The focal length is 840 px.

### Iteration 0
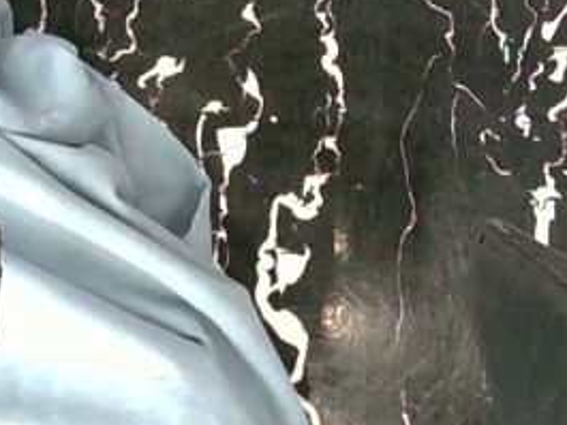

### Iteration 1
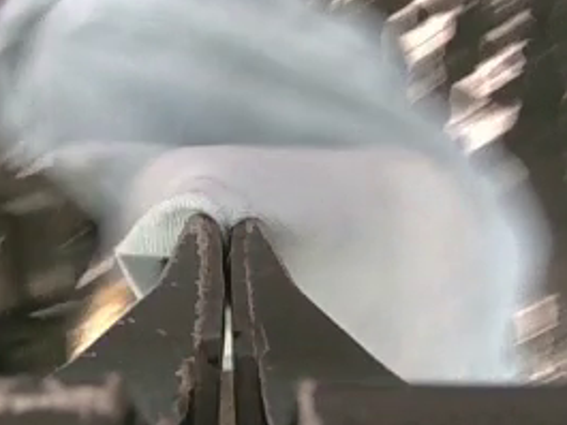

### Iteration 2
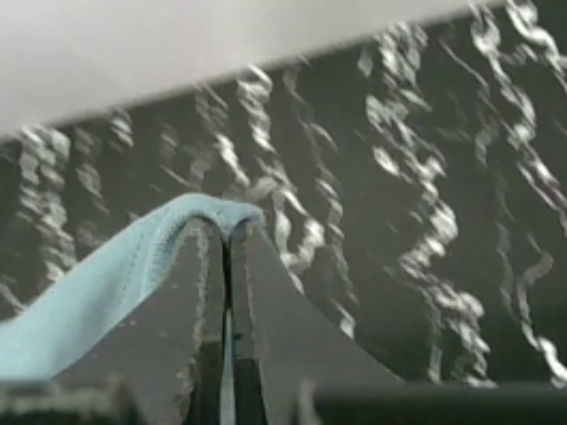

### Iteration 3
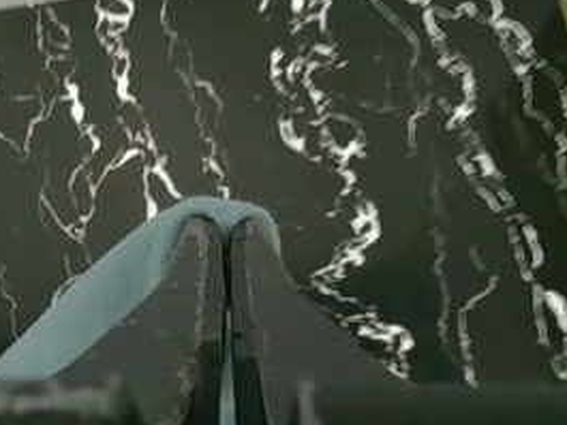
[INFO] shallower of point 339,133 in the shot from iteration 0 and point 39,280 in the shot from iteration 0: Point 39,280 in the shot from iteration 0.
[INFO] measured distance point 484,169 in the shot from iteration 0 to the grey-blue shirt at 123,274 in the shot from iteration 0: 172 mm.
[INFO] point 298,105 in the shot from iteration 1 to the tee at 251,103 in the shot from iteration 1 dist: 23 mm.
